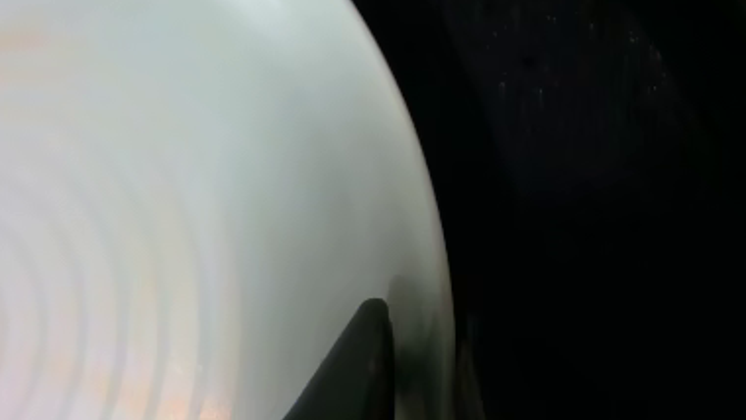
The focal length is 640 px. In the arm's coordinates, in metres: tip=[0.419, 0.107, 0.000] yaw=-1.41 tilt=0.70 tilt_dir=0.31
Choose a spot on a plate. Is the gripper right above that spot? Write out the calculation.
Plate: pixel (112, 195)
Spot straight below the gripper: (415, 354)
Gap right in the picture ≈ -0.051 m
Gap up in the picture ≈ 0.024 m
Picture right, in the arm's axes = (cos(yaw), sin(yaw)) = (cos(-1.41), sin(-1.41)) = (0.160, -0.987)
Picture up, in the arm's axes = (-sin(yaw), cos(yaw)) = (0.987, 0.160)
Move = gap right · picture right + gap up · picture up = -0.051 · (0.160, -0.987) + 0.024 · (0.987, 0.160) = (0.016, 0.054) m
Goal = tip + move = (0.419, 0.107) + (0.016, 0.054) = (0.435, 0.161) m
Length of the move = √(0.016² + 0.054²) = 0.056 m
Lined up (within 0.02 m)? 0.056 ≥ 0.02, so no
